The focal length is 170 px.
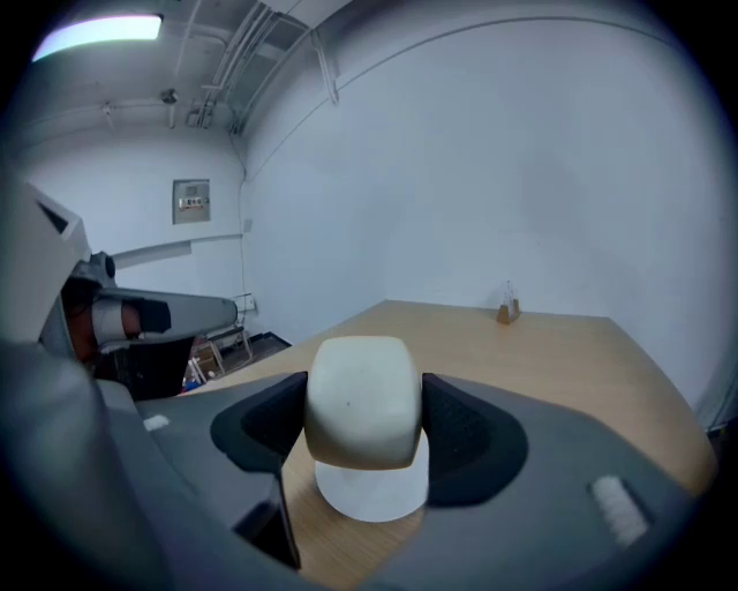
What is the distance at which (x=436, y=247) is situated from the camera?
69.7cm

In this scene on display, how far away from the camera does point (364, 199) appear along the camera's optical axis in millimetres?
836

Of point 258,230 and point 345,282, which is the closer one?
point 345,282

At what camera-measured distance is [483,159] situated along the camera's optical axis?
1.595 ft

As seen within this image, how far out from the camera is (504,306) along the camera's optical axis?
1.601 ft

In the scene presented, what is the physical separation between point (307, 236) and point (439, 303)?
98.4cm

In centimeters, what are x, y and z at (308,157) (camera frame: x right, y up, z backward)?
(-41.4, 92.5, -99.3)

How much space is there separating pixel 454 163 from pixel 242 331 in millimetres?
2062

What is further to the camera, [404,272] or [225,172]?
[225,172]

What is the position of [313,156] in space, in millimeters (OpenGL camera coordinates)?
(-371, 905, -965)

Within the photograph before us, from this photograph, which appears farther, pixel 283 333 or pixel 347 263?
pixel 283 333

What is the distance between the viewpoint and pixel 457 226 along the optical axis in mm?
624

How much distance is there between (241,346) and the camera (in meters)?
1.758

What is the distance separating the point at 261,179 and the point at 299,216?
0.866 m

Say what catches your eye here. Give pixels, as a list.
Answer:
- light wooden table [555,358]
- flat white round disc [373,491]
- white rounded block [360,397]

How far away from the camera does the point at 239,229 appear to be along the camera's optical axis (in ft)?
5.724

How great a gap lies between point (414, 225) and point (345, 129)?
71.4 centimetres

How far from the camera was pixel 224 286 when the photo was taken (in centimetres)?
170.2
